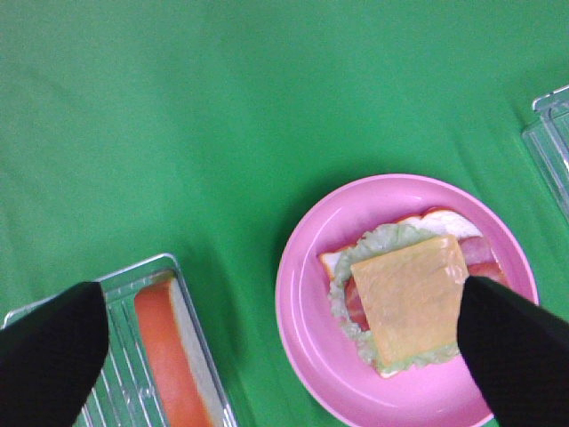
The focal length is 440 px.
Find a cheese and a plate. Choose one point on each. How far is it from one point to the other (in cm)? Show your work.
Cheese: at (410, 286), depth ≈ 34.7 cm
Plate: at (433, 395), depth ≈ 35.5 cm
Gap in the image plane ≈ 9.0 cm
Depth gap = 35.5 - 34.7 = 0.8 cm
Total distance = √(gap in the image plane² + depth gap²) = √(9.0² + 0.8²) = 9.0 cm
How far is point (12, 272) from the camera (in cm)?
37.2
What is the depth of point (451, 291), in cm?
34.8
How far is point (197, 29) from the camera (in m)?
0.415
